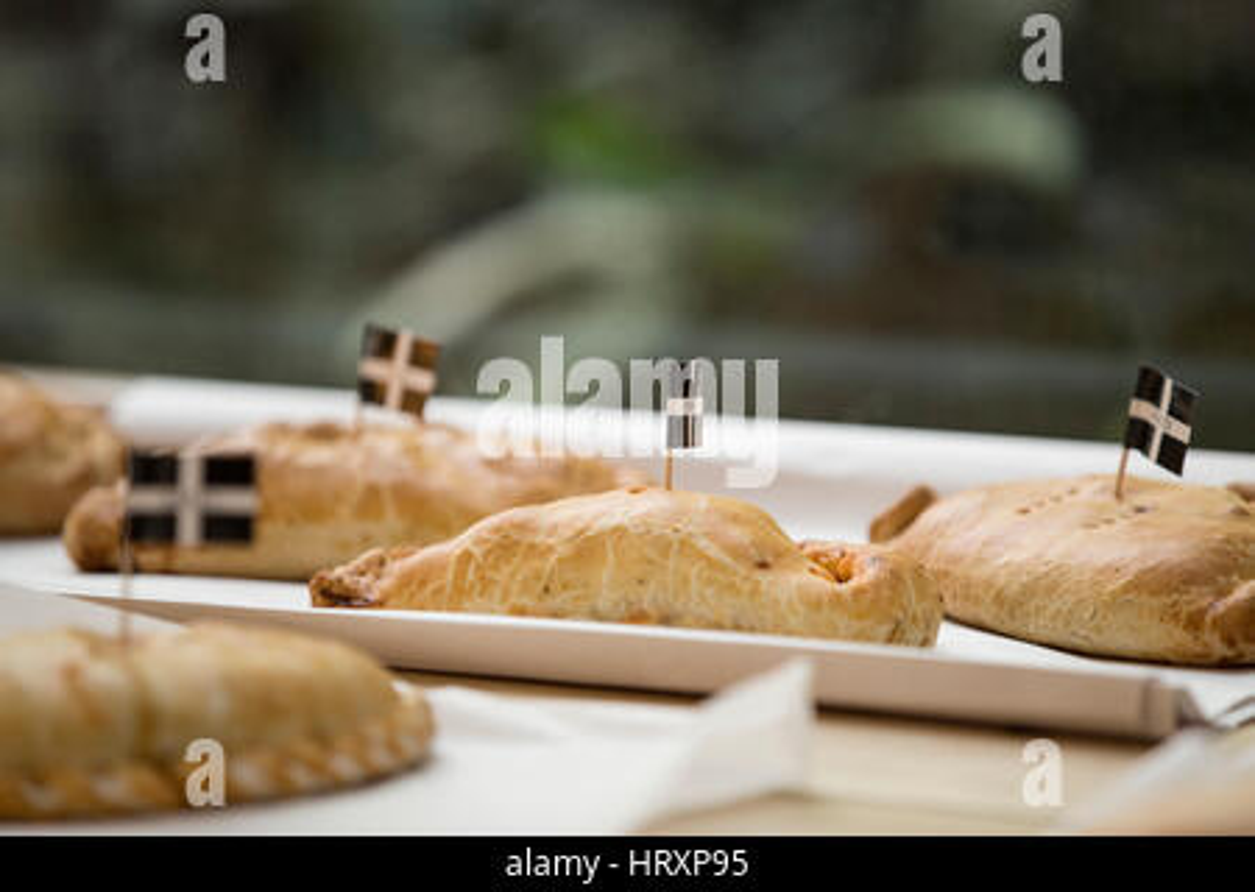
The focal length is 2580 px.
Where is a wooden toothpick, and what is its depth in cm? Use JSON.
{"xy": [126, 572], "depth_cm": 60.6}
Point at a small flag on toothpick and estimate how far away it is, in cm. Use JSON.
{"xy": [185, 505], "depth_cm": 63.0}
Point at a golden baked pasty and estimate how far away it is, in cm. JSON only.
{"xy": [651, 572], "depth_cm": 77.1}
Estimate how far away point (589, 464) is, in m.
1.01
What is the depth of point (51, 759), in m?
0.58
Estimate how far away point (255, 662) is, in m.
0.60
